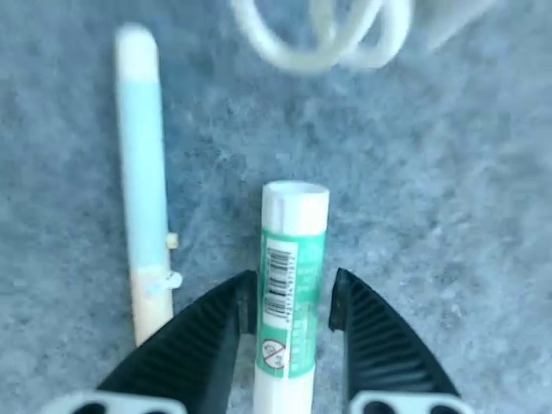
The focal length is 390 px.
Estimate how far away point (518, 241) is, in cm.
13.0
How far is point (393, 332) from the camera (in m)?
0.096
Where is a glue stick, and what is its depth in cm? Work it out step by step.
Pixel: (294, 204)
Edges: (258, 296), (318, 299)
Apparent size = √((318 − 258)² + (299 − 296)²) = 60 px
Real size ≈ 1.7 cm
Distance from the camera = focal length × real size / apparent size = 390 × 1.7 / 60 = 11.1 cm
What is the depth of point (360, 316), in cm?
10.2
